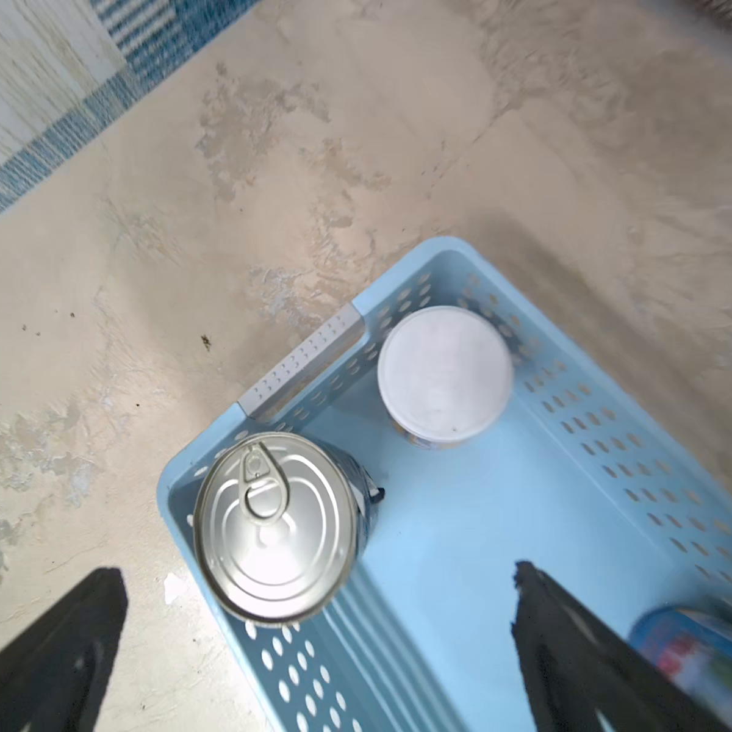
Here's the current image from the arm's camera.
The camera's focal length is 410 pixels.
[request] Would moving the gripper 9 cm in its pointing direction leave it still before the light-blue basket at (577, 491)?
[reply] yep
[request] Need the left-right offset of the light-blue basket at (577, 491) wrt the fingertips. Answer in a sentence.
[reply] Laterally, the light-blue basket at (577, 491) lies away from the gripper tips by 15.9 cm right.
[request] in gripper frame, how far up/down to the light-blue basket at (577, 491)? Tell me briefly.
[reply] Move the gripper 9.2 cm down.
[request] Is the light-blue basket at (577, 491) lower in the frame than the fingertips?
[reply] Nope.
